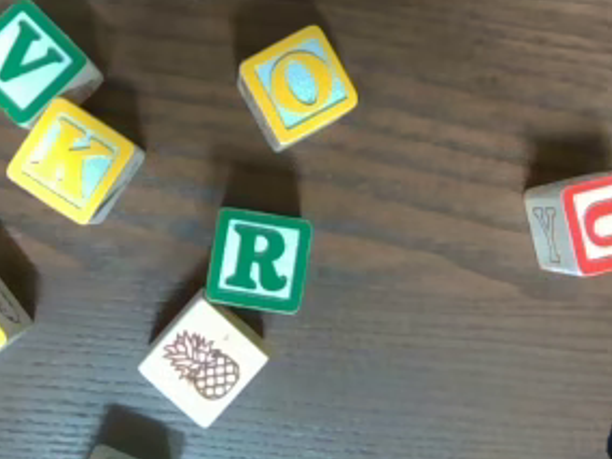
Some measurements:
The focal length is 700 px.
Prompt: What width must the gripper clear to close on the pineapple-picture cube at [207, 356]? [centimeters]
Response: 2.9 cm

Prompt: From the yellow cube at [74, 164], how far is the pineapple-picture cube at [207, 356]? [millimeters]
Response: 73 mm

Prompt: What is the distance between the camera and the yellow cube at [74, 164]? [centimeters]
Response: 21.7 cm

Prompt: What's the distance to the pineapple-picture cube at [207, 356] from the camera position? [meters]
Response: 0.218 m

